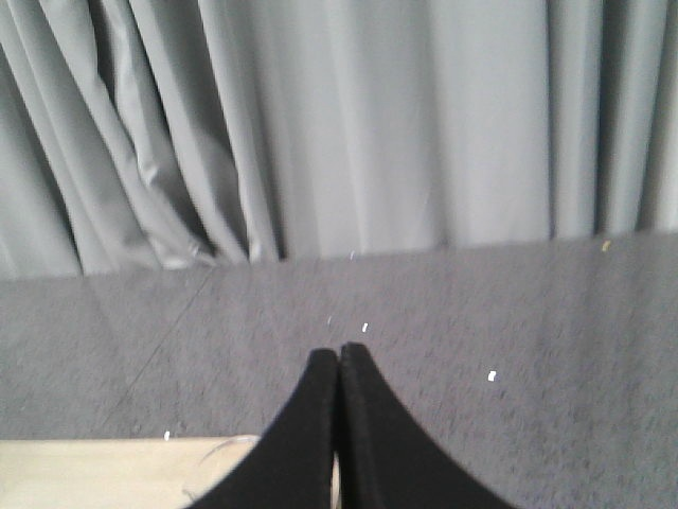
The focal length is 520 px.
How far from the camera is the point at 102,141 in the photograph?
2.177ft

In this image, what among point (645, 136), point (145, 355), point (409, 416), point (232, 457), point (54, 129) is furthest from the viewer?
point (54, 129)

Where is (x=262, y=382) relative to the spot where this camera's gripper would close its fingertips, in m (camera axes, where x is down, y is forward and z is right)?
(0.093, 0.350, -0.073)

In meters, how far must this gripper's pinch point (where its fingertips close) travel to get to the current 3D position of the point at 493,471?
0.278

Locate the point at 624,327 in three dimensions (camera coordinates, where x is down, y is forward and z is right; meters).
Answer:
(0.074, 0.464, 0.250)

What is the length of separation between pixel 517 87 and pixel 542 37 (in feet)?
0.175

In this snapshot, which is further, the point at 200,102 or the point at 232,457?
the point at 200,102

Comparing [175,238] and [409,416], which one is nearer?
[409,416]

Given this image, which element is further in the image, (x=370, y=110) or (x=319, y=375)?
(x=370, y=110)

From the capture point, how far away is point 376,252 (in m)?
0.672

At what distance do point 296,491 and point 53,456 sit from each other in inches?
16.36

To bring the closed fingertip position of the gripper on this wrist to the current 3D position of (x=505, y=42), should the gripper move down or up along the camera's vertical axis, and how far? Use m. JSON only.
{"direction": "up", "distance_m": 0.241}

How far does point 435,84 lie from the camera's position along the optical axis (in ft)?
1.938

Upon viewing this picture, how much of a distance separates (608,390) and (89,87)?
1.987 feet

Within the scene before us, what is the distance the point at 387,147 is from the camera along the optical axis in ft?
2.025

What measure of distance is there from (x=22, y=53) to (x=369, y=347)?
20.39 inches

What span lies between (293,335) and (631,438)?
30.4cm

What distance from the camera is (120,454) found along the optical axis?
0.387 m

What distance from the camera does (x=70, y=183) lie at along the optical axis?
26.75 inches

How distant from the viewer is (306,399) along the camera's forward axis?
0.089m

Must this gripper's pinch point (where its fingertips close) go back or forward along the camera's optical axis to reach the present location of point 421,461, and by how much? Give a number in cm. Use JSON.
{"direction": "back", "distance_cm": 4.6}

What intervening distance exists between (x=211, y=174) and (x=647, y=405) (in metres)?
0.505

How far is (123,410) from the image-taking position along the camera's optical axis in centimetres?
46.1

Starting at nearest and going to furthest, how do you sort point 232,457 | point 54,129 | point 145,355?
point 232,457
point 145,355
point 54,129

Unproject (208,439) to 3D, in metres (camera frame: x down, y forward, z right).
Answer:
(0.146, 0.388, -0.100)

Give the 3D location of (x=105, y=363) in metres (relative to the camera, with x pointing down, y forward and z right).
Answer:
(0.122, 0.534, -0.242)

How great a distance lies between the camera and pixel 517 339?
469mm
